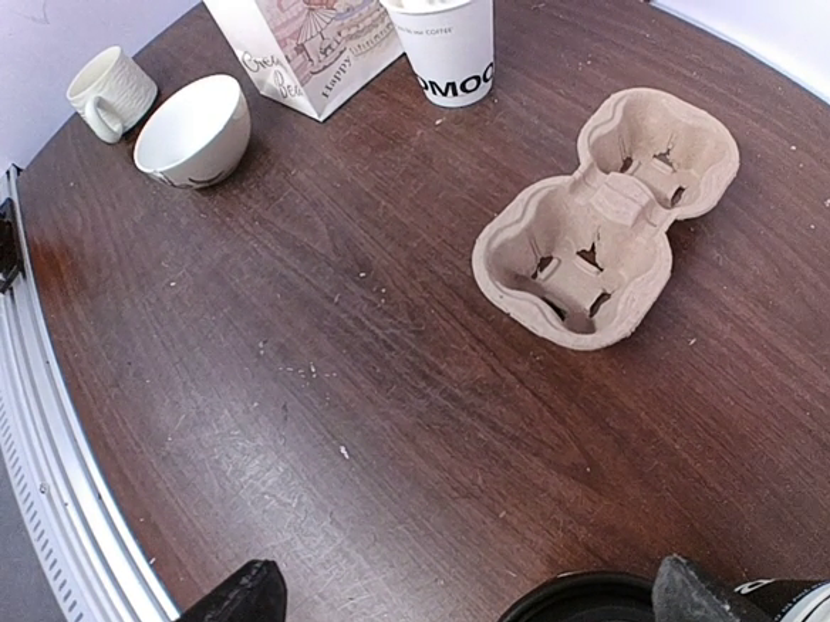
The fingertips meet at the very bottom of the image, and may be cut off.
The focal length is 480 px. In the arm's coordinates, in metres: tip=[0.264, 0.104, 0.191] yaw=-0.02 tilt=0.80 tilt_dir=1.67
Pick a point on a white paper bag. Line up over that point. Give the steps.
White paper bag: pixel (307, 53)
Where the gripper would land: (509, 548)
Error right in the picture ≈ -0.142 m
Error up in the picture ≈ 0.364 m
Picture right, in the arm's axes = (cos(yaw), sin(yaw)) = (cos(-0.02), sin(-0.02)) = (1.000, -0.020)
Picture up, in the arm's axes = (-sin(yaw), cos(yaw)) = (0.020, 1.000)
Move = error right × picture right + error up × picture up = -0.142 × (1.000, -0.020) + 0.364 × (0.020, 1.000) = (-0.135, 0.367) m
Target = tip + move = (0.264, 0.104) + (-0.135, 0.367) = (0.129, 0.471) m
Distance to move = √((-0.135)² + 0.367²) = 0.391 m
Already lined up (within 0.02 m)? 0.391 ≥ 0.02, so no
